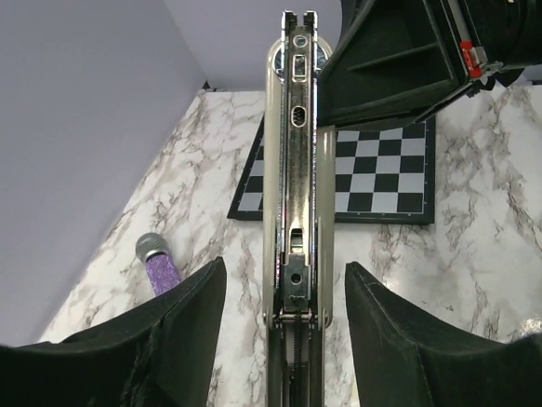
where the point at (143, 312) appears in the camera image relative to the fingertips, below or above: below
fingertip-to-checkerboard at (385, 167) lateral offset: 13.8 cm right
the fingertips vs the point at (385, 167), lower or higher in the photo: lower
